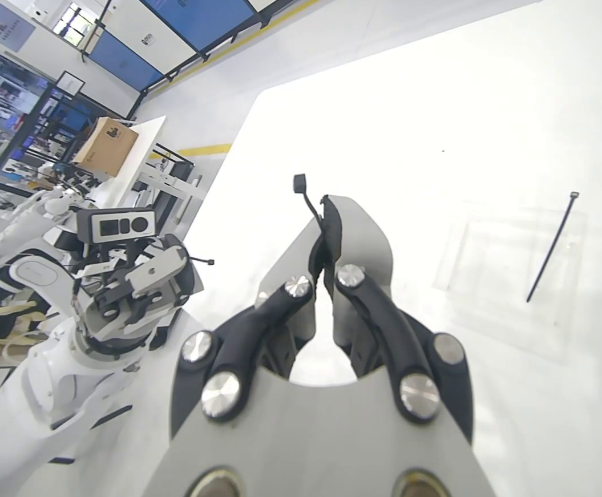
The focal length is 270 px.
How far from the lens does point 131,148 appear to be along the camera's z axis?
5.001ft

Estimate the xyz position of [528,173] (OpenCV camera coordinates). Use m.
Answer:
(0.238, -0.078, 0.233)

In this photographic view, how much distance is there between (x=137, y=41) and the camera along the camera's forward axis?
3324mm

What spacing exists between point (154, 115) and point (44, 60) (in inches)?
62.68

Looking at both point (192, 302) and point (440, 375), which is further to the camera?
point (192, 302)

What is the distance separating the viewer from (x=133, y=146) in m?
1.523

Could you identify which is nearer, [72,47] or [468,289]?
[468,289]

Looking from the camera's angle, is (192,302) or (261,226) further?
(192,302)

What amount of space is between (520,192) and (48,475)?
340.5 cm

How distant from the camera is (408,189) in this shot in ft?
1.042

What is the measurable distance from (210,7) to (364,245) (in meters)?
3.533

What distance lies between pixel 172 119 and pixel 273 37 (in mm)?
1651

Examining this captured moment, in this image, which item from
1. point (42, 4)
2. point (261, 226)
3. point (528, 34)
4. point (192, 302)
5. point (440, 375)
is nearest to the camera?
point (440, 375)

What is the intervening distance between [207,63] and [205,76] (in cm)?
21.2

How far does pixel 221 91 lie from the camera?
96.91 inches

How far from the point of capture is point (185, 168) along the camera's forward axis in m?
2.248

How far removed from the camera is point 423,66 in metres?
0.353

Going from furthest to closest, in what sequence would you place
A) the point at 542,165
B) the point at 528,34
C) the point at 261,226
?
the point at 261,226, the point at 528,34, the point at 542,165

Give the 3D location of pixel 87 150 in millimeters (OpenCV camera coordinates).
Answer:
(-1120, -534, 1439)

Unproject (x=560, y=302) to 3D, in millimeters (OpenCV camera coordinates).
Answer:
(221, 45, 199)

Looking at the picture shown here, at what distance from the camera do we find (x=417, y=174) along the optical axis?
0.315m

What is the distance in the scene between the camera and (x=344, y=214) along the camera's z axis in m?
0.103

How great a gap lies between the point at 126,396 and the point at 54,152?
3.914 m
